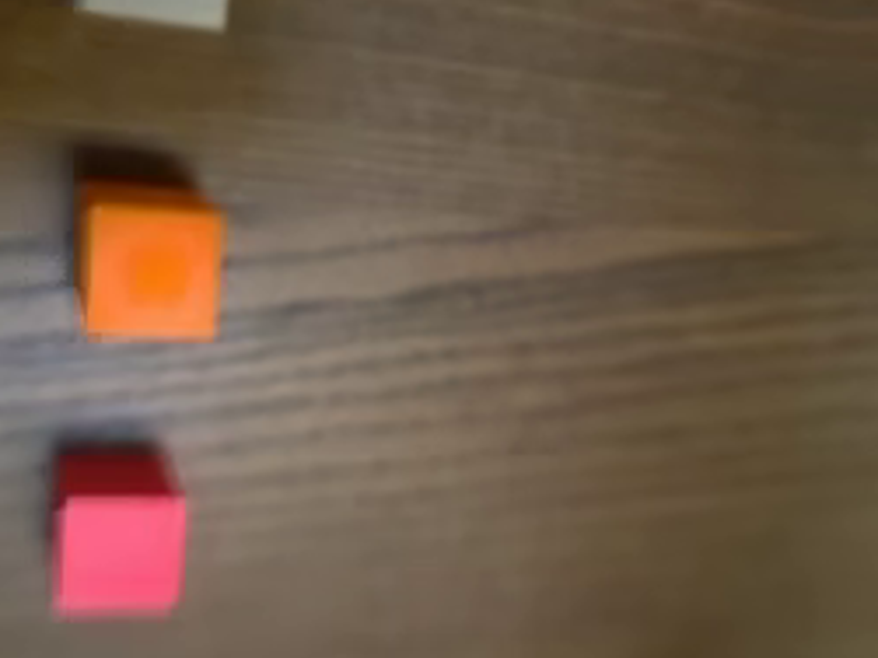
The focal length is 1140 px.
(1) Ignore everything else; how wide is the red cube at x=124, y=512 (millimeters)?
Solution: 26 mm.
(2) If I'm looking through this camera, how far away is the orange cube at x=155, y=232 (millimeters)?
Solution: 215 mm.
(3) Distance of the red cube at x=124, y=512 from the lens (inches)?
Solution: 9.2 in.
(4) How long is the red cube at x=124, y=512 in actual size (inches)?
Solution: 1.5 in.
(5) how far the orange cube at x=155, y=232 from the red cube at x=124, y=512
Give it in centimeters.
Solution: 5.9 cm.
